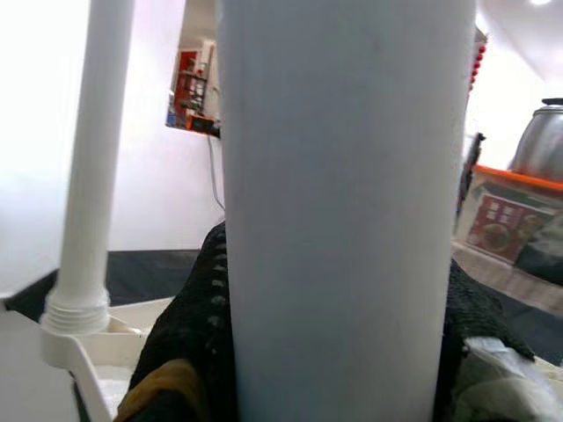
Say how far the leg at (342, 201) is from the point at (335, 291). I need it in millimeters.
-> 13 millimetres
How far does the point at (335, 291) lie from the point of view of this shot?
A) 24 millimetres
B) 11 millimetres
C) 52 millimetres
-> C)
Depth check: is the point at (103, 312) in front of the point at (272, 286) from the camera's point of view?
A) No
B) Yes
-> A)
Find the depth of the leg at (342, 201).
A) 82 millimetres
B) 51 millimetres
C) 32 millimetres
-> B)
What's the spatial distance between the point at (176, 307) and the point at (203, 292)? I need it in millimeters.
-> 5 millimetres
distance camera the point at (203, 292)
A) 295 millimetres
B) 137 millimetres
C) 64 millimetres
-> C)
